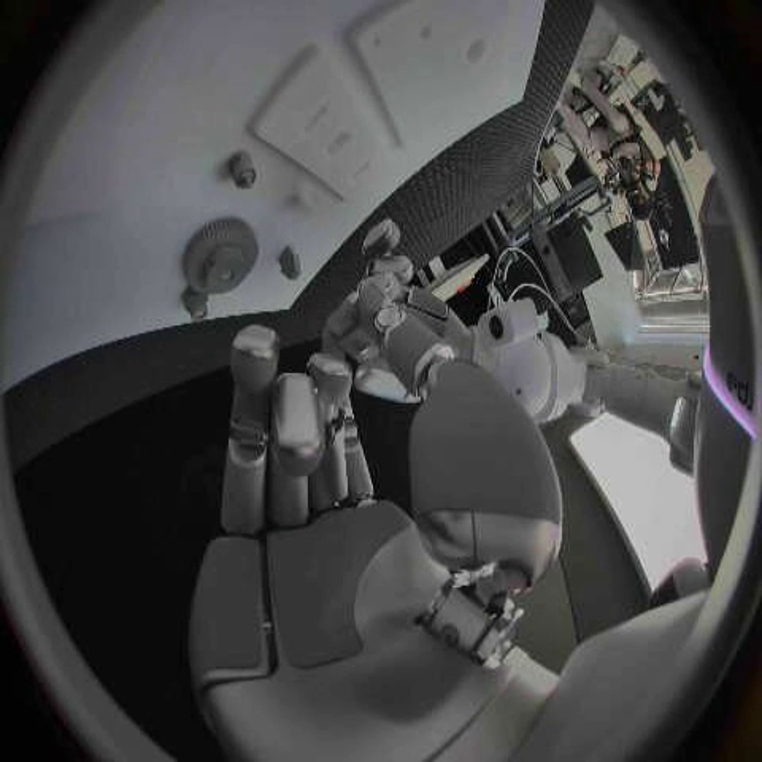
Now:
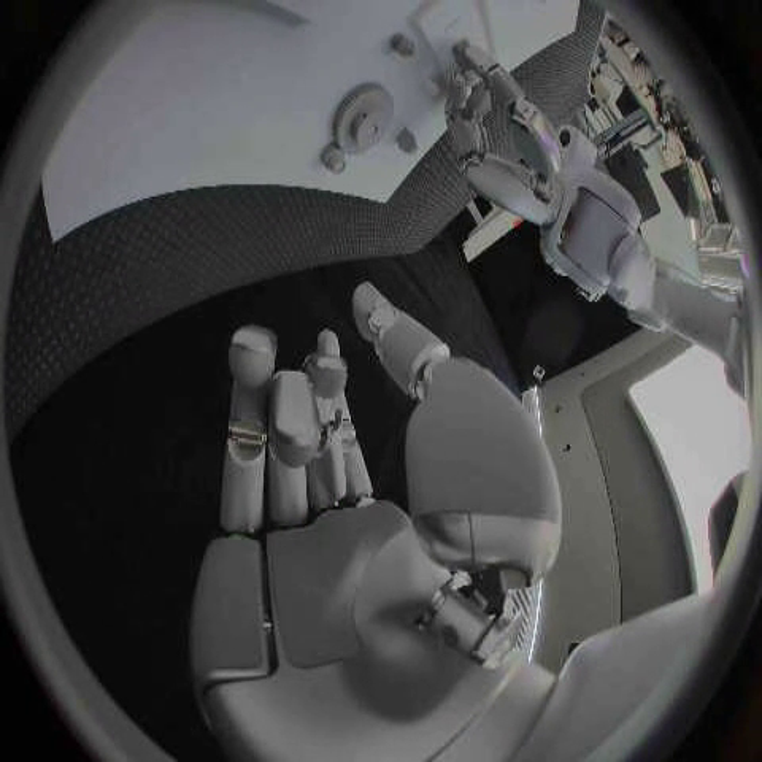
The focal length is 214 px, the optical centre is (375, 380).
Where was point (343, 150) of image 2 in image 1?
[203, 293]
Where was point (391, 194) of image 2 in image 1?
[289, 302]
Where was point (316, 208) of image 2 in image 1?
[197, 334]
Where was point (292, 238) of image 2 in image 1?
[179, 360]
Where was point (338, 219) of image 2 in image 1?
[229, 334]
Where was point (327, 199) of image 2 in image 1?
[207, 325]
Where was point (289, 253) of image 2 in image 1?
[180, 369]
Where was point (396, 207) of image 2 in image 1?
[301, 308]
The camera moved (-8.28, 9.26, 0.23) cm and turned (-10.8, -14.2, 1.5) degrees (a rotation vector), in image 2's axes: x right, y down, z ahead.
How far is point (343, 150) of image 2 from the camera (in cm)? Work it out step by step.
In image 1: (203, 293)
Lens distortion: too large to triangulate
Depth ≈ 15.6 cm
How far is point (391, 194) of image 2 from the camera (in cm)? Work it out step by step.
In image 1: (289, 302)
Lens distortion: too large to triangulate
Depth ≈ 29.7 cm
